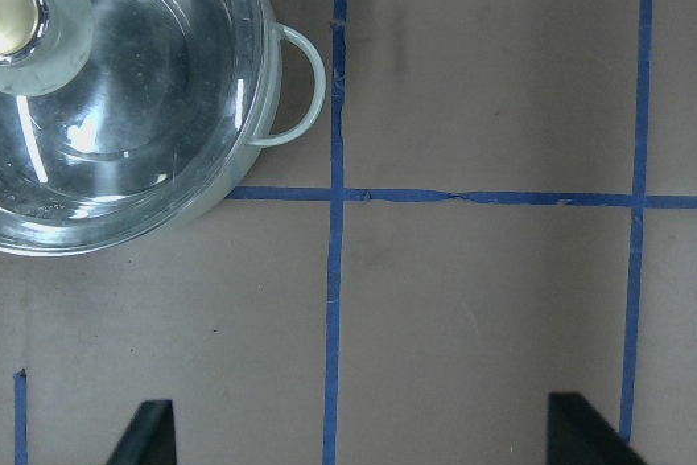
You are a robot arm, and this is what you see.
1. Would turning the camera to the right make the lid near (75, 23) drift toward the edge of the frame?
Yes.
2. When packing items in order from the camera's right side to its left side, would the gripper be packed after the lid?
No.
